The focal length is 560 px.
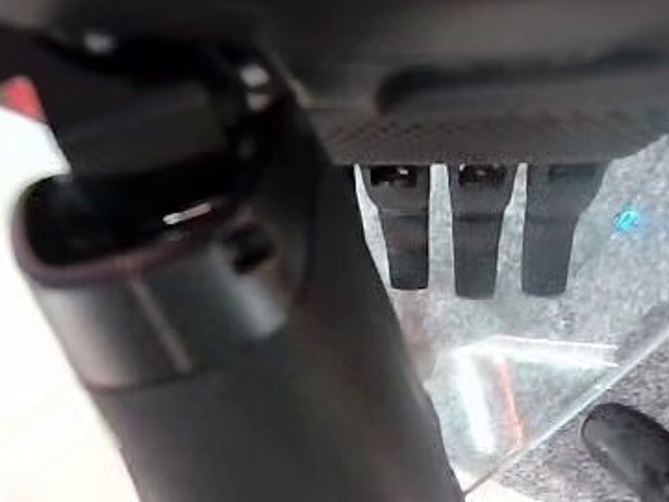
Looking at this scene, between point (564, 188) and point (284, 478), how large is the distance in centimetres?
7.8

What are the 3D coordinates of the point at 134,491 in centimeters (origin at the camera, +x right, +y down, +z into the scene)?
(-13.1, 16.0, 38.0)

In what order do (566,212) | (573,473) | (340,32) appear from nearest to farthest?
(340,32)
(566,212)
(573,473)

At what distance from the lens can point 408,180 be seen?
0.382ft

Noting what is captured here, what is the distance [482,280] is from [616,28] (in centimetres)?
13.3

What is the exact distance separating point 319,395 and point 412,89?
36 millimetres

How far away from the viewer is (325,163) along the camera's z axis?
6.5 cm

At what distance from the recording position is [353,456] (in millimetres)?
71

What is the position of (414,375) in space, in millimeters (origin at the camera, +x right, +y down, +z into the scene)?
(12, 19, 82)

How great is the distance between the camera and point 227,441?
0.217ft

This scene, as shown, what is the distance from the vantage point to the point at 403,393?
0.076 m

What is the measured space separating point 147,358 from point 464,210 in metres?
0.088

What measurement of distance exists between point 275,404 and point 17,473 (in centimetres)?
34.8

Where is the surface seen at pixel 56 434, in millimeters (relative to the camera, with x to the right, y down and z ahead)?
(-171, 116, 372)

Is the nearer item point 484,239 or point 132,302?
point 132,302

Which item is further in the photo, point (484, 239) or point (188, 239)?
point (484, 239)

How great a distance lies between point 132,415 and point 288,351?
2.0 cm

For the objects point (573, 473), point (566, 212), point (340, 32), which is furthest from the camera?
point (573, 473)

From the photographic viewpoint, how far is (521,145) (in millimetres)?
71

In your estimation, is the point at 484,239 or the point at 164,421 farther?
the point at 484,239

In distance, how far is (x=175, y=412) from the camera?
0.064m

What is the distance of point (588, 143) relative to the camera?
0.069 m

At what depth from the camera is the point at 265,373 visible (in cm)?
6.2
